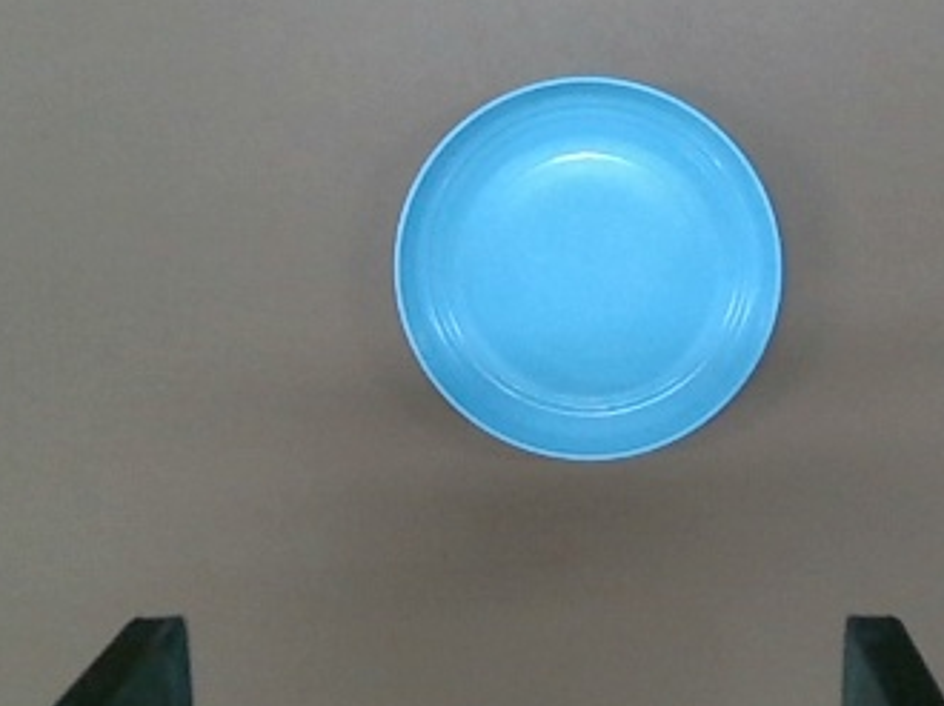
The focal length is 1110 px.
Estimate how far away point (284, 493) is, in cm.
60.7
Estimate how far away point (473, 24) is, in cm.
58.1
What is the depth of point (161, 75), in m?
0.587
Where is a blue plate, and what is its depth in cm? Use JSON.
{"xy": [587, 270], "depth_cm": 58.6}
